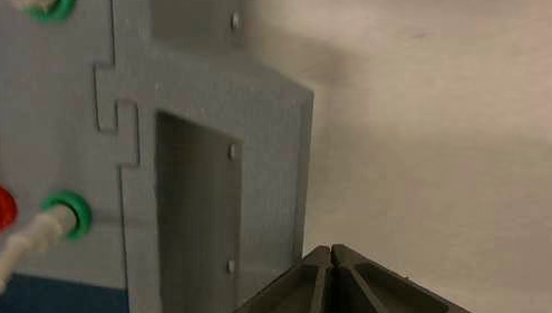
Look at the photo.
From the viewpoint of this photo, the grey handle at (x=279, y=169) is 12 centimeters away.
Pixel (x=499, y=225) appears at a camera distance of 19 centimeters.
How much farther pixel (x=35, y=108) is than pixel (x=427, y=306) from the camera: 4 centimeters.
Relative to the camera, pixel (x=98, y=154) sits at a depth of 13 centimeters.
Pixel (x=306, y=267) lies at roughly 11 centimeters from the camera.
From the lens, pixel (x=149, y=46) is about 12 centimeters away.
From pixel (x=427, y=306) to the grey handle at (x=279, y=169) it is 5 centimeters.
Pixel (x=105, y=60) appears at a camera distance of 13 centimeters.
